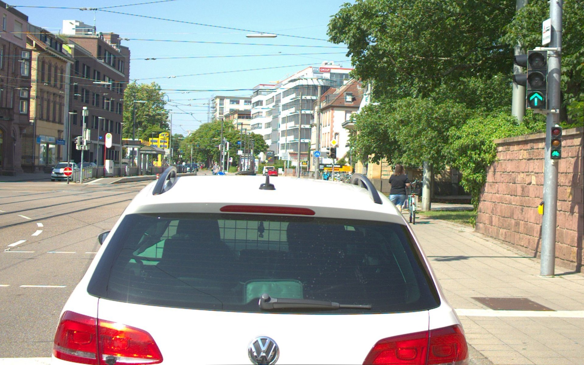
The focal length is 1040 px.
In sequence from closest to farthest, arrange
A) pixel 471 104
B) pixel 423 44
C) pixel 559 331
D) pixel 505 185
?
pixel 559 331
pixel 505 185
pixel 423 44
pixel 471 104

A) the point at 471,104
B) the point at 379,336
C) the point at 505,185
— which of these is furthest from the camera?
the point at 471,104

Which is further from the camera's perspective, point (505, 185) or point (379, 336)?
point (505, 185)

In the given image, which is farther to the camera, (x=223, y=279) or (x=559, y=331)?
(x=559, y=331)

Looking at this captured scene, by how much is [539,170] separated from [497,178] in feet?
11.0

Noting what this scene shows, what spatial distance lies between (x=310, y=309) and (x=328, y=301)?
0.33 feet

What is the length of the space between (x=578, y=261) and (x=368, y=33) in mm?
13021

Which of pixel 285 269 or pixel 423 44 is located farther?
pixel 423 44

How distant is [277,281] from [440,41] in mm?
22887

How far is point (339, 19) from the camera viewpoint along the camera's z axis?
27.8 m

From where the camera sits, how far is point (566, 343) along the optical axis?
28.5ft

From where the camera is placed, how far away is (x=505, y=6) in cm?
2572

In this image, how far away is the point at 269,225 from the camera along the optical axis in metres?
3.94

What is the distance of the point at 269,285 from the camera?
12.7 feet

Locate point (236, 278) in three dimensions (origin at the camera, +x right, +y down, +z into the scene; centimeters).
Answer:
(-20, 37, 393)

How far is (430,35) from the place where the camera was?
84.4 ft

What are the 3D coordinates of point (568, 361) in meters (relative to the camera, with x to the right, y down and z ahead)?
(2.10, 1.37, 7.86)

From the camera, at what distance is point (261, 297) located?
3.78m

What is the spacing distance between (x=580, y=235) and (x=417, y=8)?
10.3m

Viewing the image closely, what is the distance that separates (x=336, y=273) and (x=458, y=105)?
1389 inches

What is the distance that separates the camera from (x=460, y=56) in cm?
3114

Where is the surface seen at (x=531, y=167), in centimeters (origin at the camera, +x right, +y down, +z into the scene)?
(439, -21, 1895)

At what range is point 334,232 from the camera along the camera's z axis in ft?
12.6
